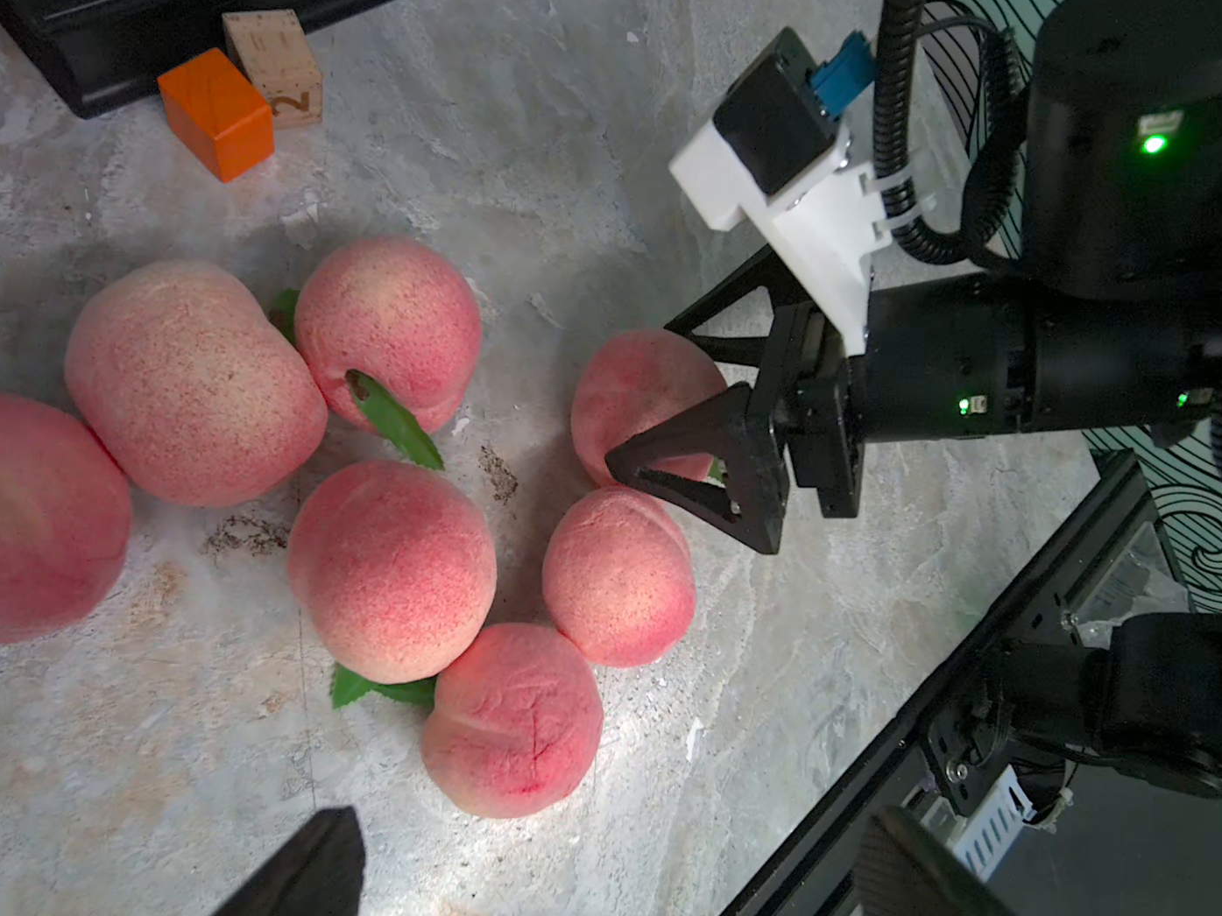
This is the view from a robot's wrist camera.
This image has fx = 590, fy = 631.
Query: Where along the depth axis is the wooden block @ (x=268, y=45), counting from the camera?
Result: Roughly 10.1 inches from the viewpoint.
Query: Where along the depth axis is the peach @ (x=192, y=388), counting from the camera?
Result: Roughly 7.7 inches from the viewpoint.
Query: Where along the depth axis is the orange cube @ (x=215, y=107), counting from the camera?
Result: Roughly 9.6 inches from the viewpoint.
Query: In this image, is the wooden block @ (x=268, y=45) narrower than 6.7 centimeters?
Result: yes
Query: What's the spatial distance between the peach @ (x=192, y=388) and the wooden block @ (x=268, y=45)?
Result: Around 6.4 inches, point to point.
